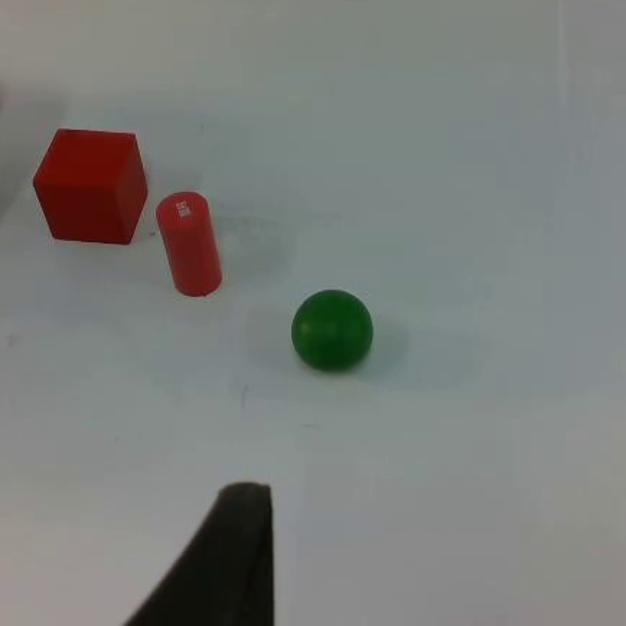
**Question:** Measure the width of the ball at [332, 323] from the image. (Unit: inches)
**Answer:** It measures about 1.6 in.

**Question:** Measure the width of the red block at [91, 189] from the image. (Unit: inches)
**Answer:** It measures about 2.7 in.

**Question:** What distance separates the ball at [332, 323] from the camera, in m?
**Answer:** Somewhere near 0.445 m.

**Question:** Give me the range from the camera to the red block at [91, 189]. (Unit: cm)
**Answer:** That's 50.1 cm.

